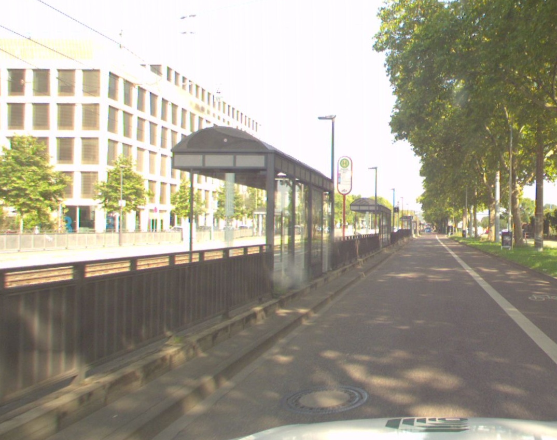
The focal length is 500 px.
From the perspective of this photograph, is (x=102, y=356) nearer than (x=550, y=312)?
Yes

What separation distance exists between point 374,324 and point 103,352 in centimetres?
427

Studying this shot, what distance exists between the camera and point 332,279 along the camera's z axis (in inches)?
535

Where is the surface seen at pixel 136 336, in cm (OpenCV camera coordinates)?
(-122, 106, 518)

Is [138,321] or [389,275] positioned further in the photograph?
[389,275]

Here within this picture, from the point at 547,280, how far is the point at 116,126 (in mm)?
59548

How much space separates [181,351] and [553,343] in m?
4.41

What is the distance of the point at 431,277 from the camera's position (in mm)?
14818

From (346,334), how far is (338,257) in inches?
315

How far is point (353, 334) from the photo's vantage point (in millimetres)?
7273

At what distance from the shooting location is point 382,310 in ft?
30.2

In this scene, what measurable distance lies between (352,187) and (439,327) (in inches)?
445

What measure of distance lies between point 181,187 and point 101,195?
13425 mm

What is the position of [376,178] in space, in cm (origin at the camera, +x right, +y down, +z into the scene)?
(563, -231, 2811)

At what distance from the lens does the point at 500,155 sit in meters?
34.2

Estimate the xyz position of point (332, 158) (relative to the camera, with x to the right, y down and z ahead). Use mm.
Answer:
(1746, -1851, 15563)

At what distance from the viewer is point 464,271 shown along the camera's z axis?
53.9 feet

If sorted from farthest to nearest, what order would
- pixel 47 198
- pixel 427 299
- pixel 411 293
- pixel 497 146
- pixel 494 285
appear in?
pixel 47 198 > pixel 497 146 > pixel 494 285 > pixel 411 293 > pixel 427 299

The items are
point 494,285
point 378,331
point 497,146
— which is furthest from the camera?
point 497,146

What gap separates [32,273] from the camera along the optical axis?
18.9m

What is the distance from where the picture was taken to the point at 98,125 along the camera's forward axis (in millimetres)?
62845

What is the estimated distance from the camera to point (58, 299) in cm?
899
